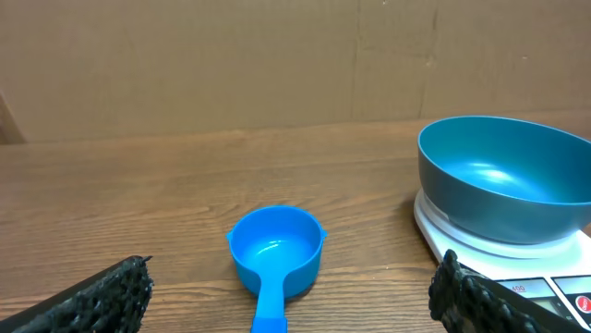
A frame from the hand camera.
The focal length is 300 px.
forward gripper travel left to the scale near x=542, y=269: 0.127 metres.
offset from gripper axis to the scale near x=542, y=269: 0.219 metres to the right, 0.125 metres down.
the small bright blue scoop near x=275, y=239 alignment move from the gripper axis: 0.022 metres to the left, 0.137 metres down.
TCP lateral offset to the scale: 0.219 metres to the right.
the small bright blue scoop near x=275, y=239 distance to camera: 0.320 metres.
